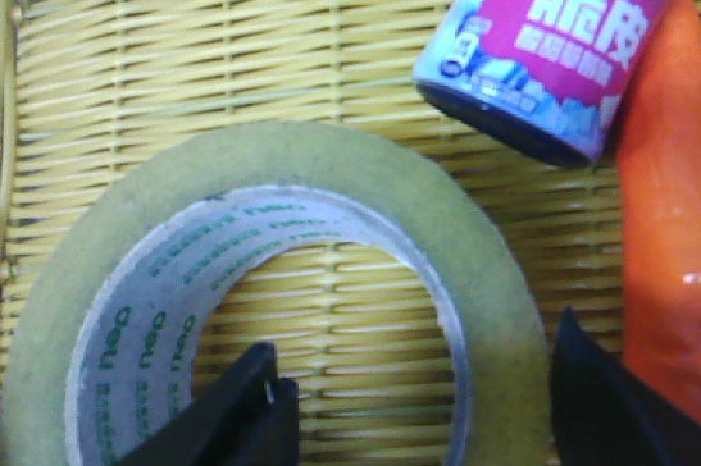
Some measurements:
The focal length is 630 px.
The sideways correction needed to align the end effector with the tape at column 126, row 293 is 6.1 cm to the left.
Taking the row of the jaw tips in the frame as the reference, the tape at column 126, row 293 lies above it.
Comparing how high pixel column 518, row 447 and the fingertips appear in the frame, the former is lower.
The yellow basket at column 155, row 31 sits 14.9 cm from the gripper's fingertips.
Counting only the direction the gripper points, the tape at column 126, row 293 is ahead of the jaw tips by 1.9 cm.
